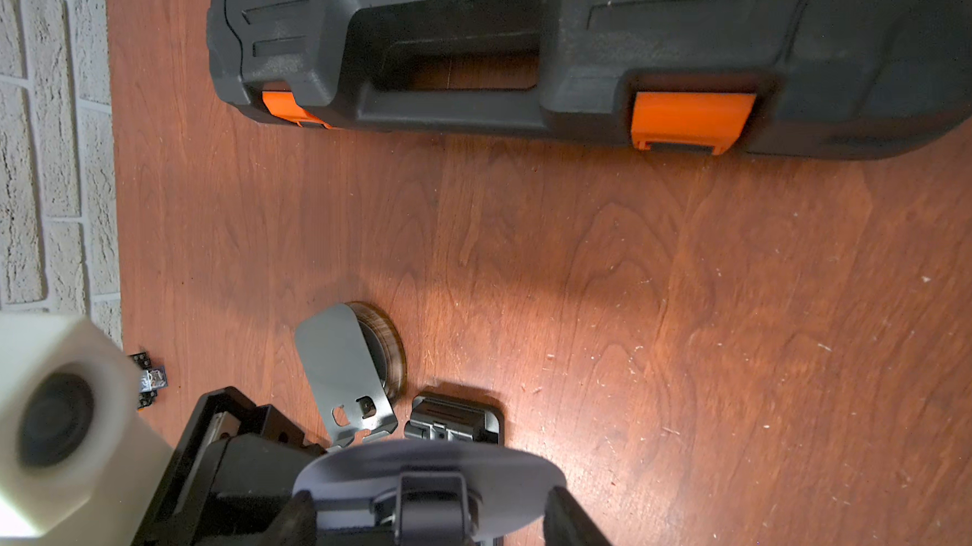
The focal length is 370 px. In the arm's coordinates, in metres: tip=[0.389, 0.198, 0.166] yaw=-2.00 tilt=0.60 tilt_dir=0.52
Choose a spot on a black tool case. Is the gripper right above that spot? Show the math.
Black tool case: at (853, 55)
Where the gripper would land: (435, 512)
Error right in the picture ≈ 0.090 m
Error up in the picture ≈ 0.111 m
Picture right, in the arm's axes = (cos(yaw), sin(yaw)) = (cos(-2.00), sin(-2.00)) = (-0.416, -0.909)
Picture up, in the arm's axes = (-sin(yaw), cos(yaw)) = (0.909, -0.416)
Move = error right × picture right + error up × picture up = 0.090 × (-0.416, -0.909) + 0.111 × (0.909, -0.416) = (0.063, -0.128) m
New position = tip + move = (0.389, 0.198) + (0.063, -0.128) = (0.452, 0.070) m
Distance to move = √(0.063² + (-0.128)²) = 0.143 m
Lined up (within 0.02 m)? 0.143 ≥ 0.02, so no
